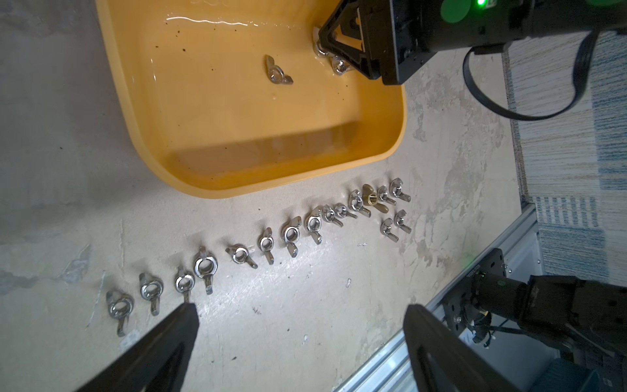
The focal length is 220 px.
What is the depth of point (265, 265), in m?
0.231
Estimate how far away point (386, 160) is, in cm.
31.0
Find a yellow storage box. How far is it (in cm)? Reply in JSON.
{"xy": [237, 163], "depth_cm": 21.3}
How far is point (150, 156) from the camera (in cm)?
13.1
